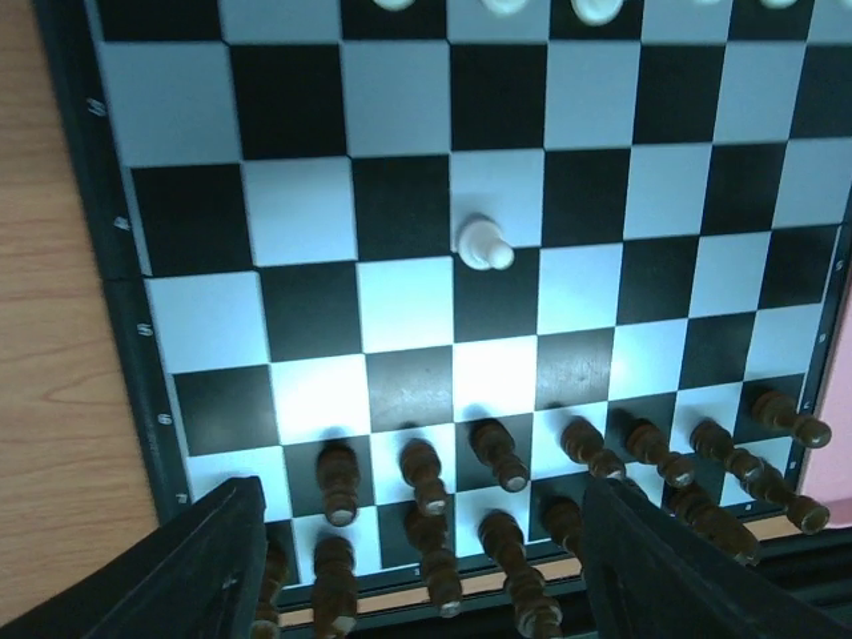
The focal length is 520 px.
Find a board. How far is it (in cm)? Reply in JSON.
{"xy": [285, 160], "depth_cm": 15.4}
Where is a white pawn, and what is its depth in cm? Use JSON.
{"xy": [483, 249], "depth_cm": 16.0}
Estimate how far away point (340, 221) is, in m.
0.163
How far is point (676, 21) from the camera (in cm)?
16.4
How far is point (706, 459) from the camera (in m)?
0.227
